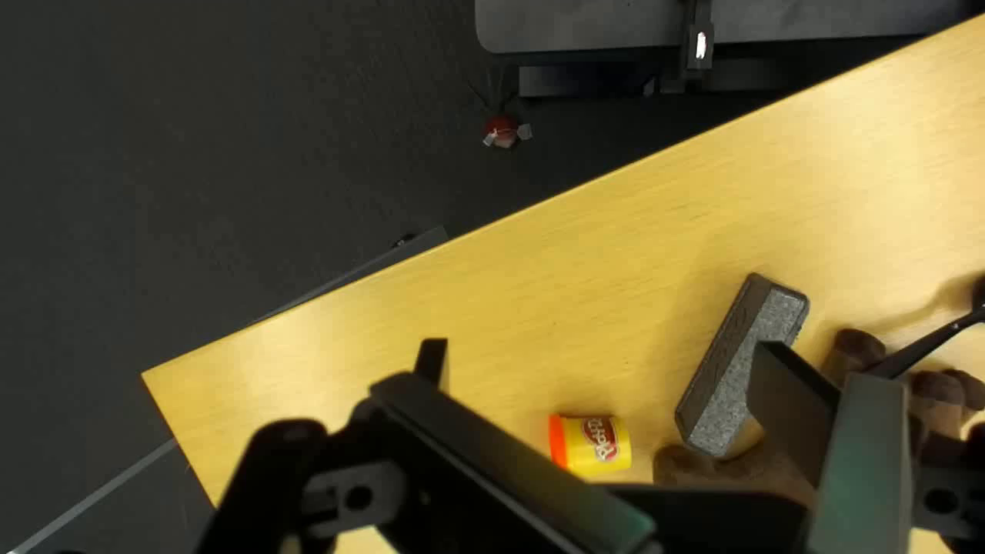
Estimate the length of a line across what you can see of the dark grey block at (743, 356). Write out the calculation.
Real size ≈ 12.3 cm
Edges: (695, 447), (782, 286)
Size in pixels = √((782 − 695)² + (447 − 286)²) = 183 px
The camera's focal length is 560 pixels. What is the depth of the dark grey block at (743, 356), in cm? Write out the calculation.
Depth = focal length × real size / size in pixels = 560 × 12.3 / 183 = 37.6 cm
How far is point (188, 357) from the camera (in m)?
0.487
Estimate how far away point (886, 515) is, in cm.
7.8
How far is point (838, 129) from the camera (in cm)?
38.8
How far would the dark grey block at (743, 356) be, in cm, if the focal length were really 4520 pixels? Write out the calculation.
Depth = focal length × real size / size in pixels = 4520 × 12.3 / 183 = 303.8 cm
